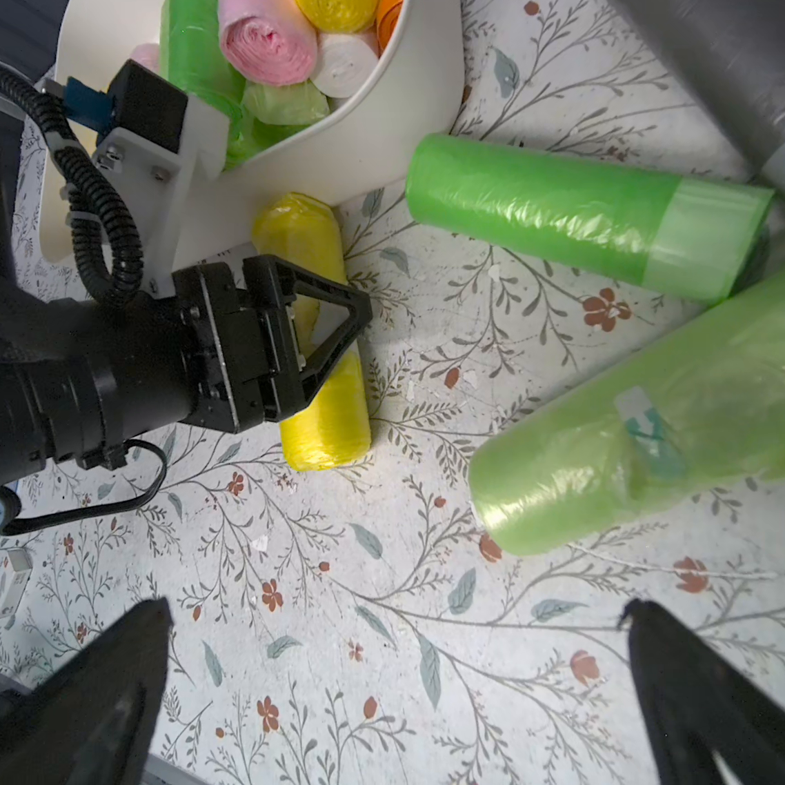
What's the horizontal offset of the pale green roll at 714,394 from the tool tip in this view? My estimate is 9.5 centimeters to the right.
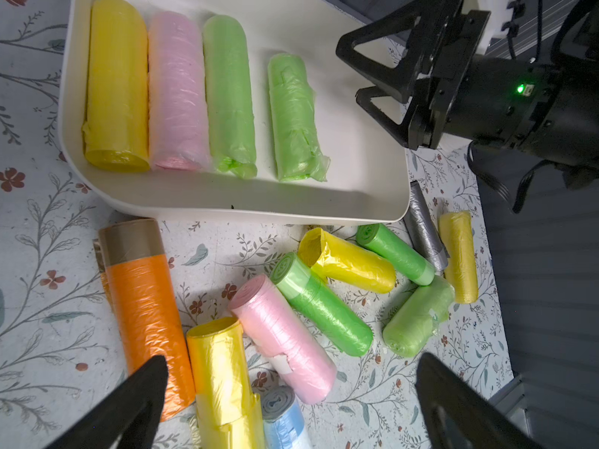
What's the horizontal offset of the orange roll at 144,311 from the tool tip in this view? My estimate is 11.2 centimeters to the left.
